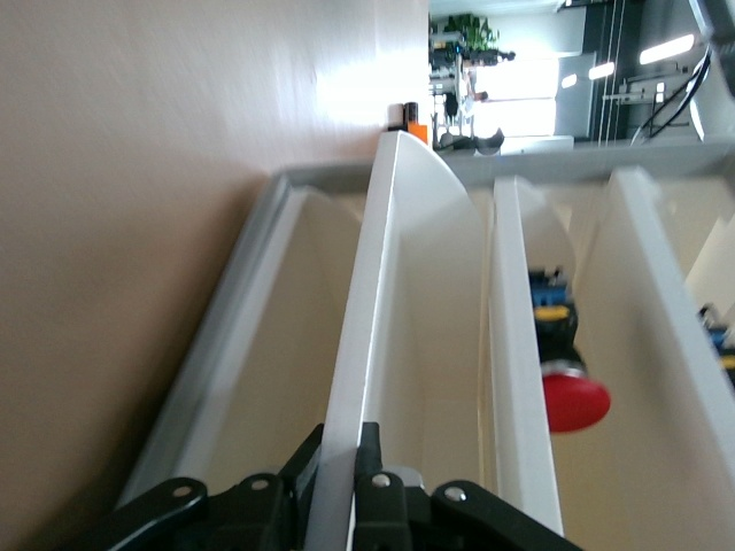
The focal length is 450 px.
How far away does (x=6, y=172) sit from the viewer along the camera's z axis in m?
0.12

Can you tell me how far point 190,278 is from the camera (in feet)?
0.69

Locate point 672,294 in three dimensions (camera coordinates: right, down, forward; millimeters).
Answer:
(131, 6, 192)

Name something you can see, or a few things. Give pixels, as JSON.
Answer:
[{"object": "drawer", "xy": [379, 346]}]

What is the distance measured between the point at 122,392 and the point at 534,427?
6.23 inches

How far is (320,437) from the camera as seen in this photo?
14.9cm

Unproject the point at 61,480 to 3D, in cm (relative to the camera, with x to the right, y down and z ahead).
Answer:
(-10.1, 6.5, 14.5)

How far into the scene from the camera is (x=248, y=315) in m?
0.23

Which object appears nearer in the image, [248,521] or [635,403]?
[248,521]

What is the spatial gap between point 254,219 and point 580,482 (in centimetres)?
23.8

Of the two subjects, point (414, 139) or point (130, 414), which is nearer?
point (130, 414)

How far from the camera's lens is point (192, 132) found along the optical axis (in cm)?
21.1

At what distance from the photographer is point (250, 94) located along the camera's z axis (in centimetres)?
26.6

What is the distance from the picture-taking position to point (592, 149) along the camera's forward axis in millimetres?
258

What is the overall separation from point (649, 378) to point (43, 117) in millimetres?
251

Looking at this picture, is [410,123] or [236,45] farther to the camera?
[410,123]

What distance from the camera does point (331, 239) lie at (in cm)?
29.8

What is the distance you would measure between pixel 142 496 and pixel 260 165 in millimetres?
213
